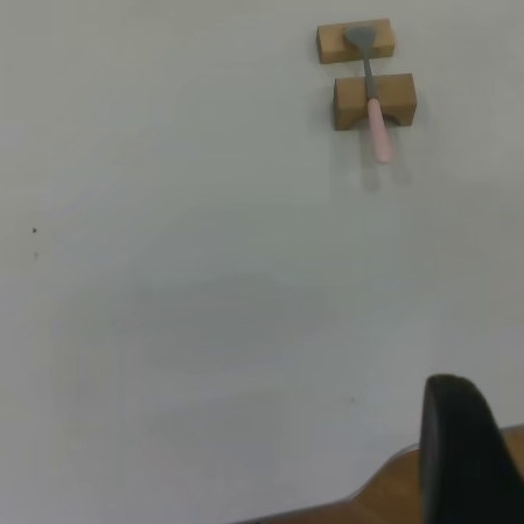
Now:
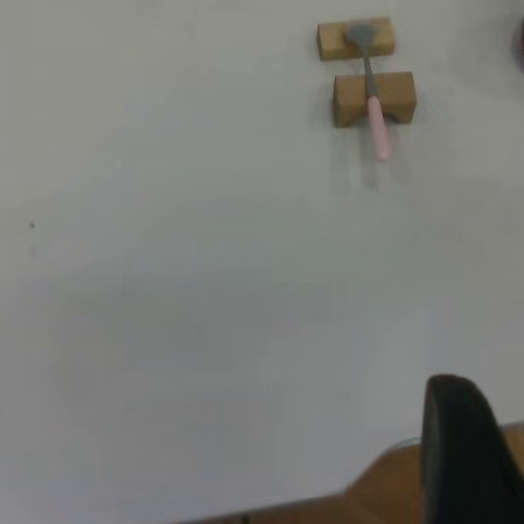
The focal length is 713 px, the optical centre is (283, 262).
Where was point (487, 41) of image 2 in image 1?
[486, 41]
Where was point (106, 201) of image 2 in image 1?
[108, 209]
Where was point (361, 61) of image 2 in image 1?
[361, 63]
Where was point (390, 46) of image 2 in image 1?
[390, 47]
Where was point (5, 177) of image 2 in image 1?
[5, 187]
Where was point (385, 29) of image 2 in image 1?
[385, 31]
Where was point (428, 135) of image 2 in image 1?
[430, 137]
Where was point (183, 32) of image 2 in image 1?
[182, 37]
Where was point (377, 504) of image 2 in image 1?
[386, 510]
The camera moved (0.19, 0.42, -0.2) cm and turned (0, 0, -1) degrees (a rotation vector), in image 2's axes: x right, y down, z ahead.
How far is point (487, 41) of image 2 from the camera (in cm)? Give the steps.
Same point in image 1: (486, 41)
Lens distortion: small
With the camera's turn undone = (486, 41) rotated by (0, 0, 1) degrees = (490, 45)
Disparity in y = 45 − 41 = 4 px, too small to triangulate
Estimated depth ≈ 62.3 cm
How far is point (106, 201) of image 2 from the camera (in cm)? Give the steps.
Same point in image 1: (108, 209)
Lens distortion: small
With the camera's turn undone = (108, 209) rotated by (0, 0, 1) degrees = (109, 206)
Disparity in y = 206 − 201 = 5 px, too small to triangulate
Estimated depth ≈ 55.2 cm
